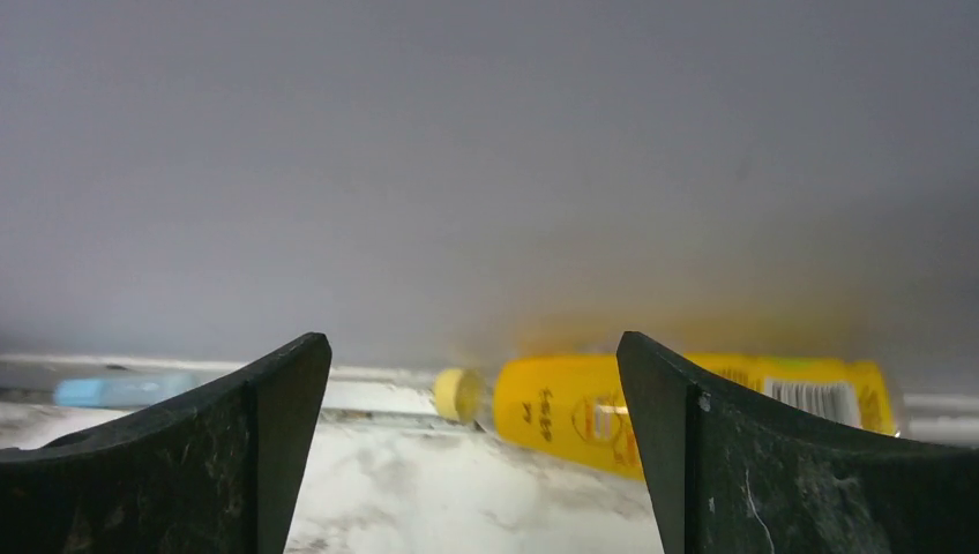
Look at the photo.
<question>Before grasping the bottle at column 548, row 406, does the gripper need to go left? Yes or no?</question>
<answer>No.</answer>
<question>How far does the arm still need to advance before the fingertips are even with the bottle at column 548, row 406 (centimetres)? Tell me briefly.</question>
<answer>Looks like 2.7 cm.</answer>
